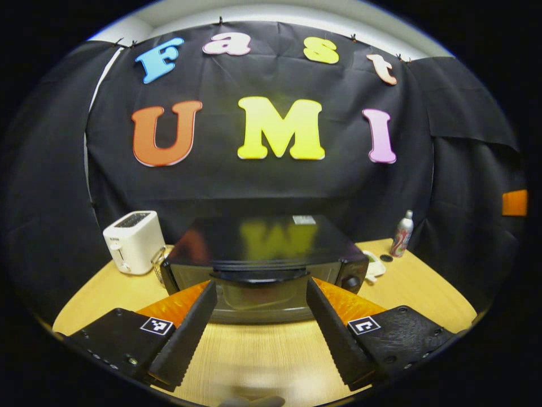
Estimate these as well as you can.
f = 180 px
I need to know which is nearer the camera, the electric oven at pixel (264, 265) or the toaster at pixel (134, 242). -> The electric oven
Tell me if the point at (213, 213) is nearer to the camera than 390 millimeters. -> No
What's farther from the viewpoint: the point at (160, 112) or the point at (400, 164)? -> The point at (400, 164)
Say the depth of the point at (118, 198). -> About 570 millimeters
